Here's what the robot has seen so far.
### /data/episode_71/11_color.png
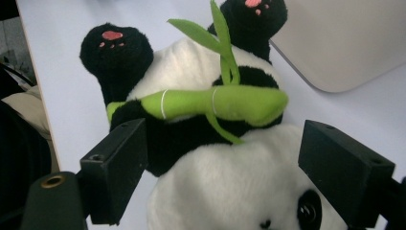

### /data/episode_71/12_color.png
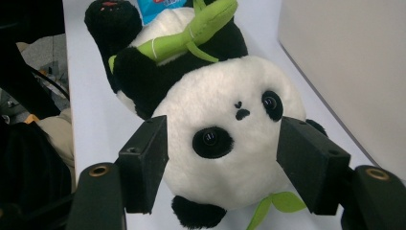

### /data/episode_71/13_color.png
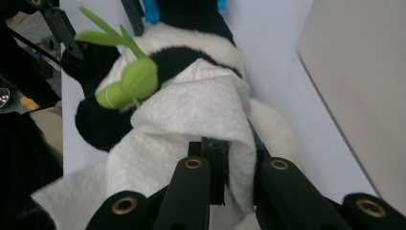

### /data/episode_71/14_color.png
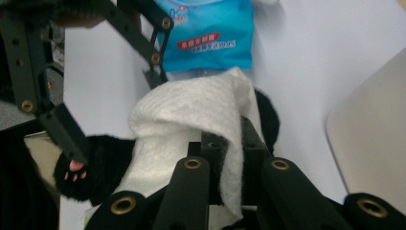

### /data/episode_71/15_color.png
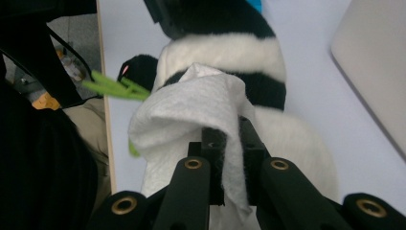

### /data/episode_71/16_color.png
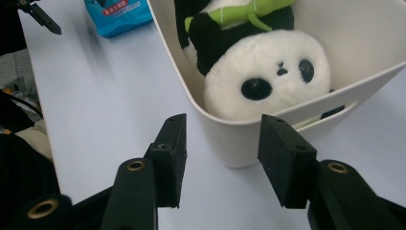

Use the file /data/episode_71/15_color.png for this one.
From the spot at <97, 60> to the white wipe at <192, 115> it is 54 inches.
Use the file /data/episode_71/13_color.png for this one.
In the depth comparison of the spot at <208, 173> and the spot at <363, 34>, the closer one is the spot at <208, 173>.
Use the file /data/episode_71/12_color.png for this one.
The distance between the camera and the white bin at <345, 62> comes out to 7 inches.
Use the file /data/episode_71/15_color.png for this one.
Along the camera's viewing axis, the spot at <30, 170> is 11 inches out.
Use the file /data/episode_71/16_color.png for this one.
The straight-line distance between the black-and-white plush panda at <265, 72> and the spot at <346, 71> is 4 inches.
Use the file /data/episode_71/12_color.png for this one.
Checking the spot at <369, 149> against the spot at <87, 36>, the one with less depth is the spot at <369, 149>.
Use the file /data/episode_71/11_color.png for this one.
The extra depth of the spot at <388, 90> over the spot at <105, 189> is 7 inches.
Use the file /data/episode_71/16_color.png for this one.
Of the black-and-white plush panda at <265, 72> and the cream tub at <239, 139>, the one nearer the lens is the cream tub.
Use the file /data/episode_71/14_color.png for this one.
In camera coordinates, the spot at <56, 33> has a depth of 47 inches.
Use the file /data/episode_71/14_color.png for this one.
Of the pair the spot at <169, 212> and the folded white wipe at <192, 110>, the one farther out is the folded white wipe at <192, 110>.
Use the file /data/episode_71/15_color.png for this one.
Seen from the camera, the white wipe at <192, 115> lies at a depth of 3 inches.
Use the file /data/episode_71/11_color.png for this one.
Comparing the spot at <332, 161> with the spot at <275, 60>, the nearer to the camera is the spot at <332, 161>.
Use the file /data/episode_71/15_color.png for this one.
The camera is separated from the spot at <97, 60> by 49 inches.
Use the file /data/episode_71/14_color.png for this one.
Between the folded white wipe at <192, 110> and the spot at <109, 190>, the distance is 4 inches.
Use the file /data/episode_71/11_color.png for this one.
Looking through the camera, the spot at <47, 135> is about 15 inches away.
